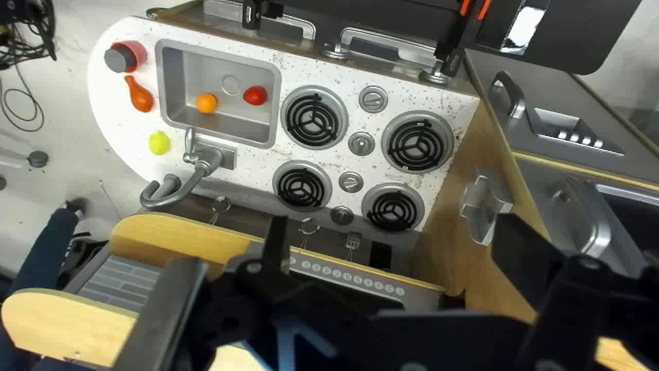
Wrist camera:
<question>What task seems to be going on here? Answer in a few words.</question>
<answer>Robot manipulating items in a toy kitchen</answer>
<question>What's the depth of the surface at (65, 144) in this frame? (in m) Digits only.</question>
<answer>1.776</answer>
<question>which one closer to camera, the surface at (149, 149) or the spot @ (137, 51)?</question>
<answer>spot @ (137, 51)</answer>
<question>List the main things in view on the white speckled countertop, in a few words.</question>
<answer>Sink, faucet, four burners, knobs, toy food, red and grey object</answer>
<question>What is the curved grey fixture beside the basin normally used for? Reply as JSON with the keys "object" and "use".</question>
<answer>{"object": "faucet", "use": "running water into the sink"}</answer>
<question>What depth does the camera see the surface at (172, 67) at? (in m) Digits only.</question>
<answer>0.740</answer>
